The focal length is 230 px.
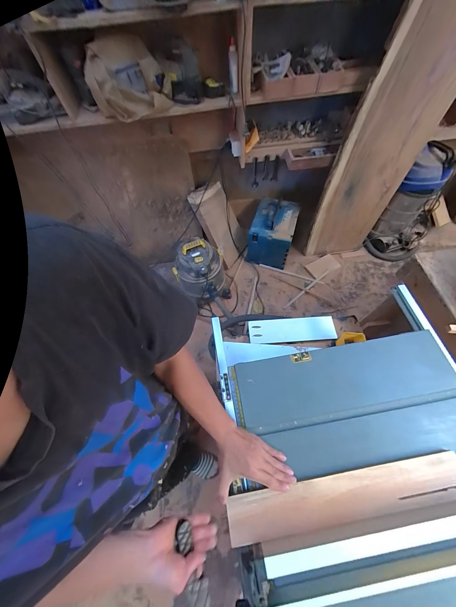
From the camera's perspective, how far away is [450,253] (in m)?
0.827

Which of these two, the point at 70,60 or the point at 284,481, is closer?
the point at 284,481

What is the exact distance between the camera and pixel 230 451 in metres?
0.486

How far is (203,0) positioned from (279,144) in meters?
0.683

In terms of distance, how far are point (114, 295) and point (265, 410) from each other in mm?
486

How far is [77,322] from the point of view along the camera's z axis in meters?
0.214

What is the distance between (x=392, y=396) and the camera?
58.3cm

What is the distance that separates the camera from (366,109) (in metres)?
1.202

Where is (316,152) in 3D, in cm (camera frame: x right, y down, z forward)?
(55.5, -94.8, 145.4)

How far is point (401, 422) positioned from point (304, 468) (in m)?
0.259

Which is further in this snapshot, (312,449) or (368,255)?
(368,255)

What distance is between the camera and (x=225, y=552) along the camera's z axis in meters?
1.114

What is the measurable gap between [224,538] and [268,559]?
1.035 meters

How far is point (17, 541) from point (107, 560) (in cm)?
21.8

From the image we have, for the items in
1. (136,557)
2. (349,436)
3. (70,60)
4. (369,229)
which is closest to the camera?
(136,557)

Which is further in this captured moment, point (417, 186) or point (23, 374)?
point (417, 186)

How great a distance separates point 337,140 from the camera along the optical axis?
4.654 feet

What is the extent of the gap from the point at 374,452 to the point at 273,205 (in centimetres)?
171.1

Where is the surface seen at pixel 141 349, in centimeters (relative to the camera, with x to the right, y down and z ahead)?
(-11.3, 6.0, 30.7)

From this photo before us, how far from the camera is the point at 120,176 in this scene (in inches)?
57.70

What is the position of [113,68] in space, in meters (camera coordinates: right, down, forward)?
(-0.467, -0.964, 0.951)

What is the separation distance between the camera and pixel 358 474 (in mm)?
492

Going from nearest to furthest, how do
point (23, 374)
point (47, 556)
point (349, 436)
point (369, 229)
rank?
point (23, 374) → point (47, 556) → point (349, 436) → point (369, 229)
